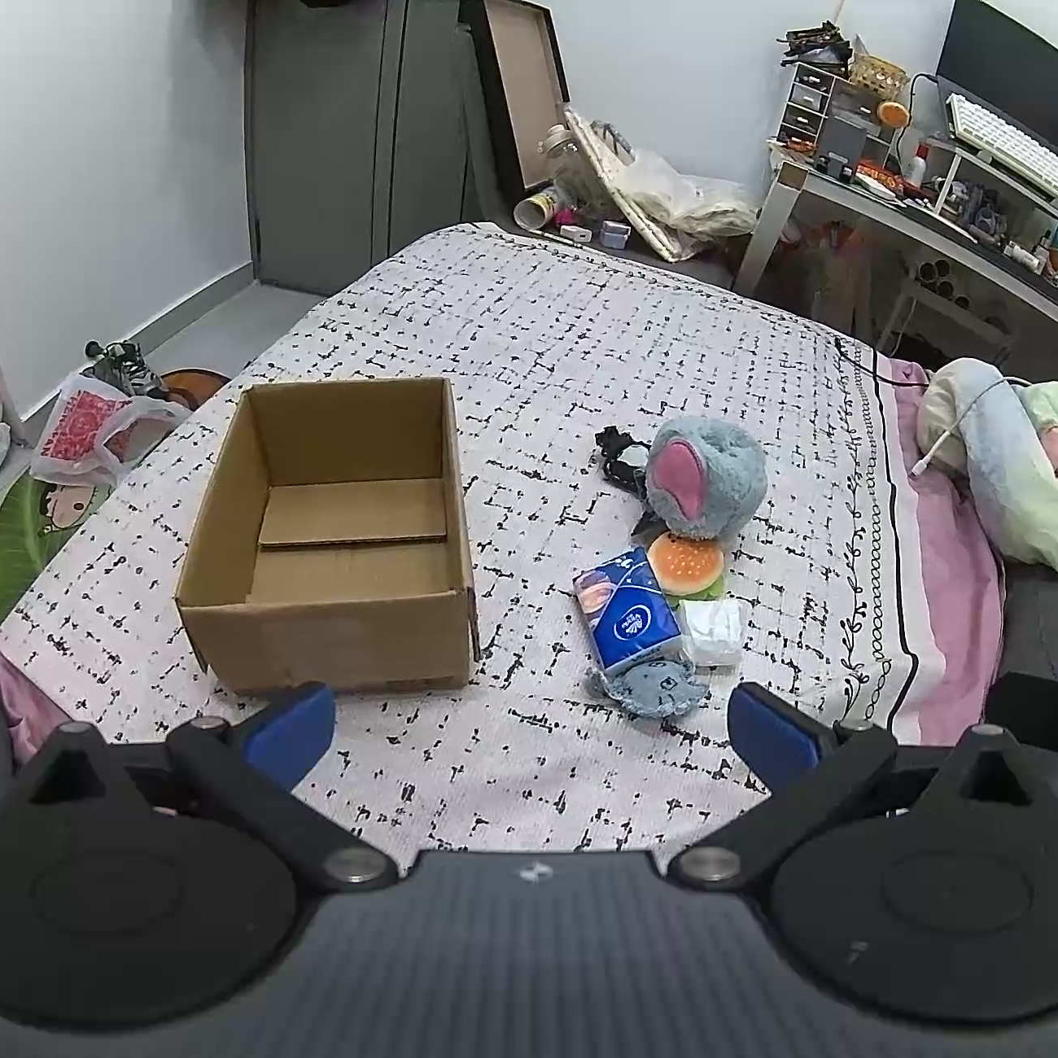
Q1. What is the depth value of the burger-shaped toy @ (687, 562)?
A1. Looks like 0.392 meters.

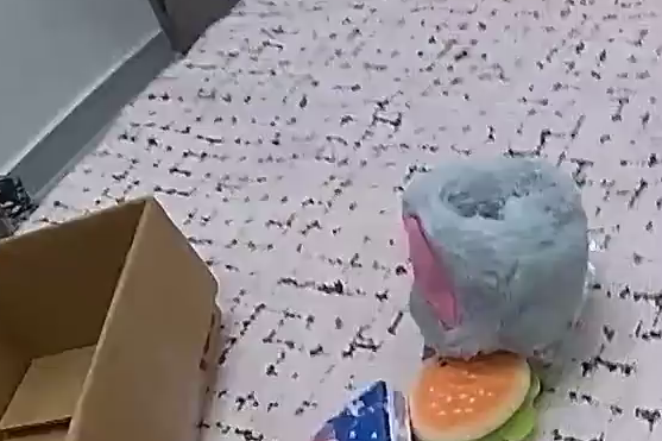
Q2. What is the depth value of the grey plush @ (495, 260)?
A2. Looks like 0.344 meters.

